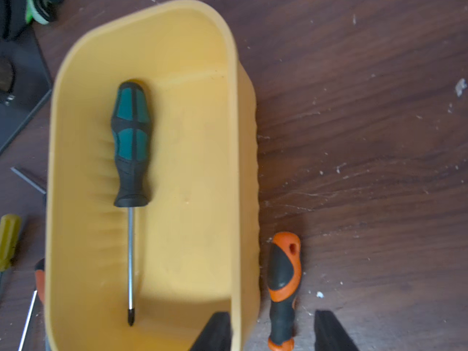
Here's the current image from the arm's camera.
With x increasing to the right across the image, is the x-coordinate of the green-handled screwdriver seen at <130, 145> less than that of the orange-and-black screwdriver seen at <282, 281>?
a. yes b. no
a.
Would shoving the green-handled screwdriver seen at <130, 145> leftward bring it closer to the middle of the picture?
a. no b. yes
a.
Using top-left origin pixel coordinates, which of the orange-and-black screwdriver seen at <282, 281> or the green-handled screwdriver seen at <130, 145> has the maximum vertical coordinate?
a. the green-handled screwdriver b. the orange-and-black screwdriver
b.
